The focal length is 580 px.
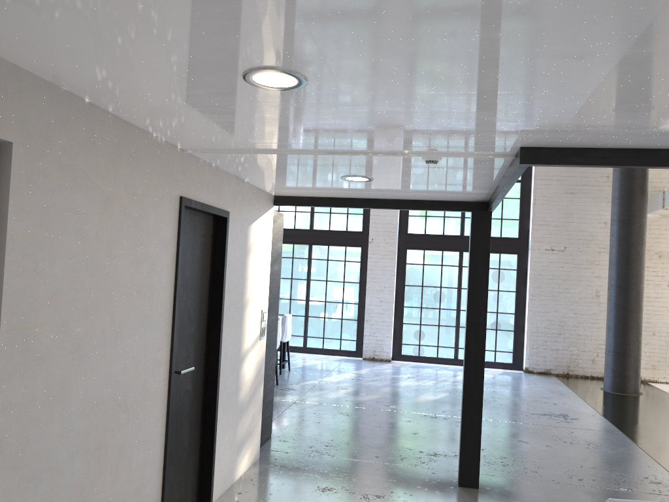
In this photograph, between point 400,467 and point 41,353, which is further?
point 400,467

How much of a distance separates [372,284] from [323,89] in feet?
30.4

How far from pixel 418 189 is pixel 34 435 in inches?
118

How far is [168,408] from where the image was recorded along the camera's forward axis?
3.24 meters

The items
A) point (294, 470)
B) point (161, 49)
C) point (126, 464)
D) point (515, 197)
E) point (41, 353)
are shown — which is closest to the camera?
point (161, 49)

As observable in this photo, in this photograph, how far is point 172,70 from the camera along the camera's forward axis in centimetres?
197

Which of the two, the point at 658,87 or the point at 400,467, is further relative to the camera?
the point at 400,467

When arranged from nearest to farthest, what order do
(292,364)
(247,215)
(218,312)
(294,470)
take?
(218,312)
(247,215)
(294,470)
(292,364)

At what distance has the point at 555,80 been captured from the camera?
1.86m

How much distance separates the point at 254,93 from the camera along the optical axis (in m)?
2.17

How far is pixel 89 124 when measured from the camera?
242cm

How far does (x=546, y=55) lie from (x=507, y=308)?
32.6 feet

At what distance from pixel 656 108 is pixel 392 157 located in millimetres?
1379

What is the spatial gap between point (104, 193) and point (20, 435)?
1.04m

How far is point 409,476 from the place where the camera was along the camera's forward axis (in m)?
4.77

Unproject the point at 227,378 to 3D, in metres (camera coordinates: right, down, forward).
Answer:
(-0.77, 0.85, 4.17)

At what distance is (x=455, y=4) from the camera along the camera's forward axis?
138cm

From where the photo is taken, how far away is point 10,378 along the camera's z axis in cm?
204

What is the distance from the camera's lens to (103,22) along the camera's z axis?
1.60 metres

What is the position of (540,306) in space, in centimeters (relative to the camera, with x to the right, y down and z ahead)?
(380, 87, 1069)

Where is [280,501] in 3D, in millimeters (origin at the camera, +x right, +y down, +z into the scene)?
(-382, 1708, 4108)

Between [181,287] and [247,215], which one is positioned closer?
[181,287]

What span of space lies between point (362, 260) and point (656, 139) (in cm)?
912
